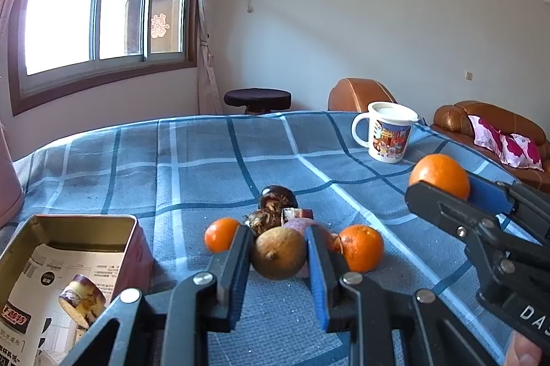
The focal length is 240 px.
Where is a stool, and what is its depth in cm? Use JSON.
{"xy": [259, 102], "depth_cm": 200.1}
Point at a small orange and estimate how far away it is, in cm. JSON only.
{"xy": [439, 170], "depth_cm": 10.9}
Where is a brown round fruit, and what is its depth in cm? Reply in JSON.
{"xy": [279, 253], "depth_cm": 10.2}
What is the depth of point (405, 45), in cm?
201.8
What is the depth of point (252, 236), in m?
0.11
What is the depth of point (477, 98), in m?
2.06
